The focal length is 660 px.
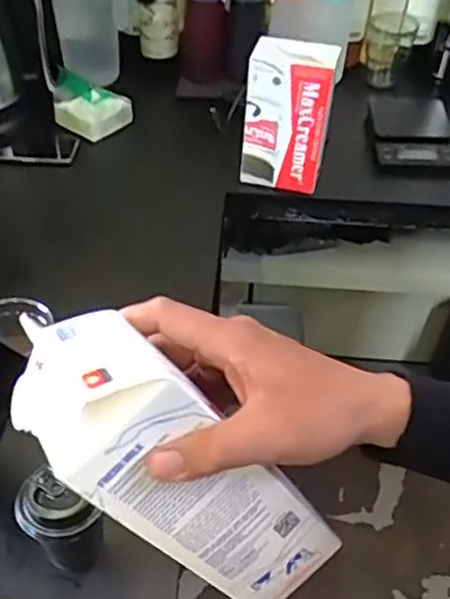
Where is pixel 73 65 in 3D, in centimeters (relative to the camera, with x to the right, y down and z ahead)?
(-28.8, -42.5, 130.8)

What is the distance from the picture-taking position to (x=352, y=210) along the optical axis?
1126 millimetres

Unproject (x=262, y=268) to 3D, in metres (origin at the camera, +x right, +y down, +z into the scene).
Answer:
(0.070, -0.050, 1.325)

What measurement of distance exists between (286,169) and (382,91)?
36.9 centimetres

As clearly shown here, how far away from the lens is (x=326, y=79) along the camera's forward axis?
3.191ft

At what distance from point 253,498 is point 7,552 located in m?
0.383

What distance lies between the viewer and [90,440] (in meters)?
0.290

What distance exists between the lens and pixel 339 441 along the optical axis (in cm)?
33.8

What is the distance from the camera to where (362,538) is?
158.2cm

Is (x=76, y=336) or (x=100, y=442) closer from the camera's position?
(x=100, y=442)

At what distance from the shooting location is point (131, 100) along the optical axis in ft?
3.983

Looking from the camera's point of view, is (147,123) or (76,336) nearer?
(76,336)

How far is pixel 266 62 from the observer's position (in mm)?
985

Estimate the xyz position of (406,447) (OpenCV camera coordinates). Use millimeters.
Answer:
(105, 88, 383)

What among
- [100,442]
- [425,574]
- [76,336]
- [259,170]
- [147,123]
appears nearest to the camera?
[100,442]

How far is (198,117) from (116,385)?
1007 mm

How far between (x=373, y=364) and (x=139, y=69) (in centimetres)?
122.7

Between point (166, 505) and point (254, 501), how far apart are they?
0.181 feet

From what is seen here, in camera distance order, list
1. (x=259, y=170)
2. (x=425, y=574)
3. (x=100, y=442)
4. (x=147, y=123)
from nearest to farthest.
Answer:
(x=100, y=442) < (x=259, y=170) < (x=147, y=123) < (x=425, y=574)

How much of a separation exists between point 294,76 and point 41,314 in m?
0.505

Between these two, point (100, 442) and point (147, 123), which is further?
point (147, 123)

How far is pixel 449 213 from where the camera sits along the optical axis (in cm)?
112.6

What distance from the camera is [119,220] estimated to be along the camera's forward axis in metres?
1.197
